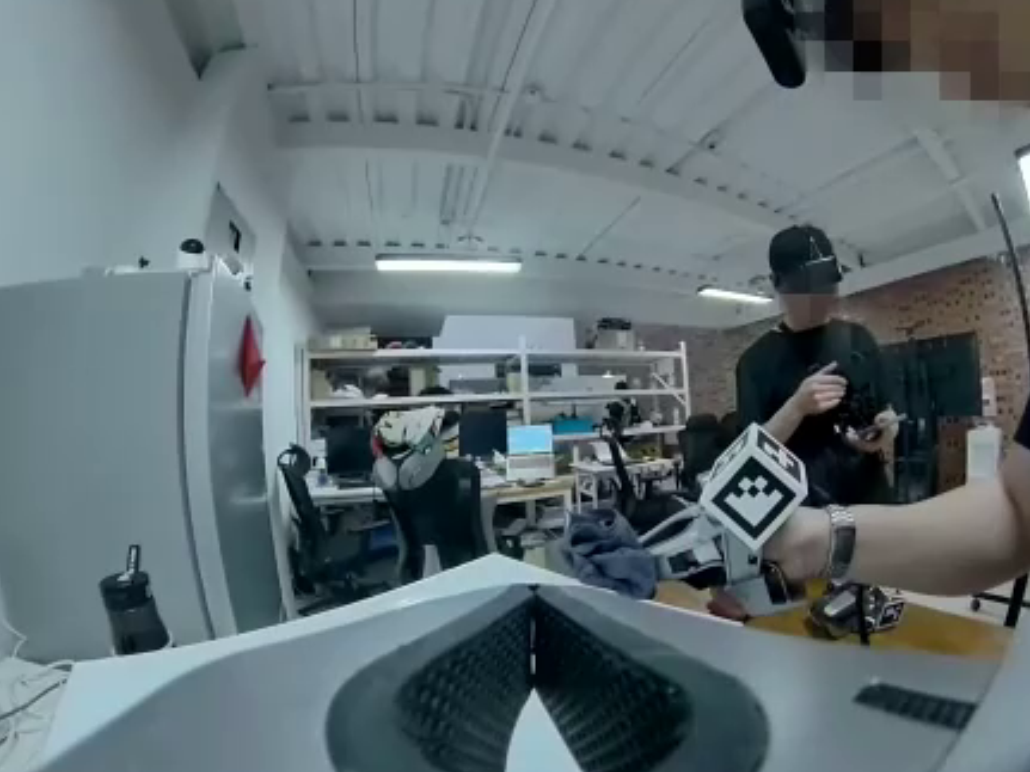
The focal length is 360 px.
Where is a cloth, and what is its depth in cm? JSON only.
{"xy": [605, 550], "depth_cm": 33.7}
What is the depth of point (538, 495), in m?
2.410
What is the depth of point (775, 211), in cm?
258.8
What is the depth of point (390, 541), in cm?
206.3
